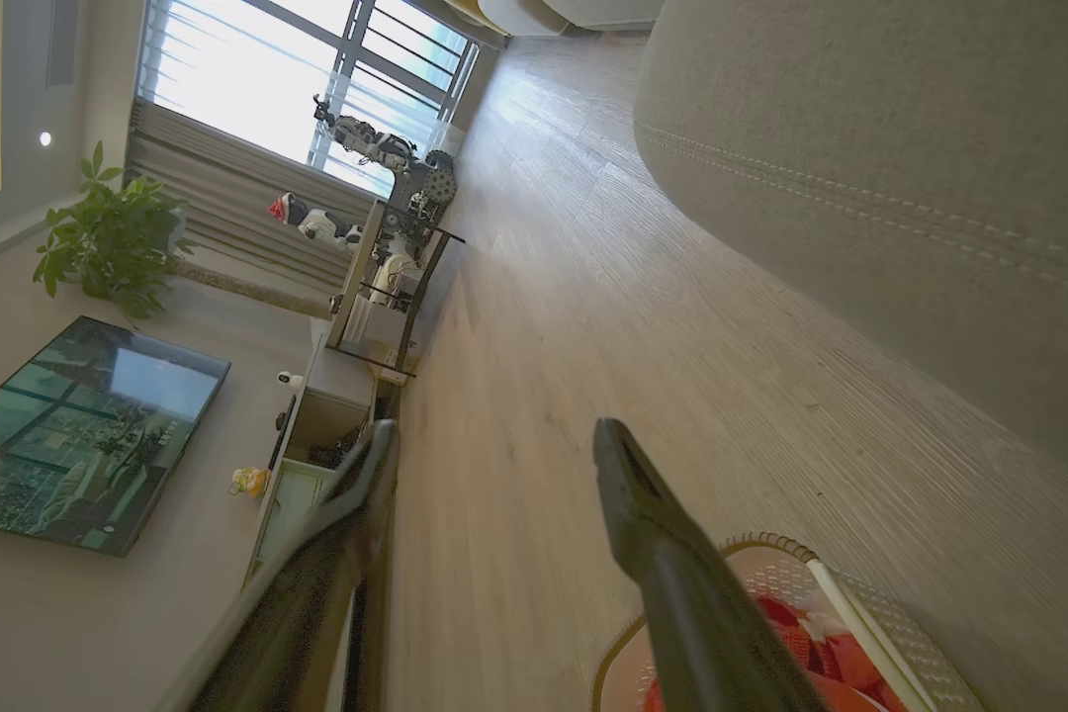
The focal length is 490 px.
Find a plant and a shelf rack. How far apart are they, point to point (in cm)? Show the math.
Plant: at (113, 236), depth ≈ 298.2 cm
Shelf rack: at (396, 267), depth ≈ 310.3 cm
Difference across the image ≈ 173.6 cm
Depth difference = 310.3 - 298.2 = 12.1 cm
Total distance = √(difference across the image² + depth difference²) = √(173.6² + 12.1²) = 174.0 cm
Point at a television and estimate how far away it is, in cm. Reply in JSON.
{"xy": [58, 435], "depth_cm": 210.3}
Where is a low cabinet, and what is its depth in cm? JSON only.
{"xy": [324, 406], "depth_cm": 236.0}
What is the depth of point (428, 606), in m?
1.397
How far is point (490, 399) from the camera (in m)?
1.461
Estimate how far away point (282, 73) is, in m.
3.289
